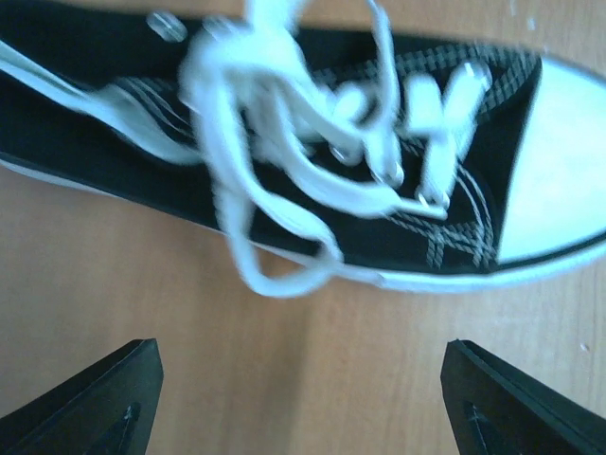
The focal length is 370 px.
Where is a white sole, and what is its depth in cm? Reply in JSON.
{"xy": [411, 282], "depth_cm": 12.9}
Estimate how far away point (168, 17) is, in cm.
12.0
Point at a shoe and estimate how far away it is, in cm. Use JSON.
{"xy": [399, 161], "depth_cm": 11.7}
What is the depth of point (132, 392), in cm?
8.7
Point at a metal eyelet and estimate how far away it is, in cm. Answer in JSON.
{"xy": [163, 23], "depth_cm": 11.9}
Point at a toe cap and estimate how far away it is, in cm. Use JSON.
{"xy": [556, 203], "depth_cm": 11.5}
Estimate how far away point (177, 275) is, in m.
0.152
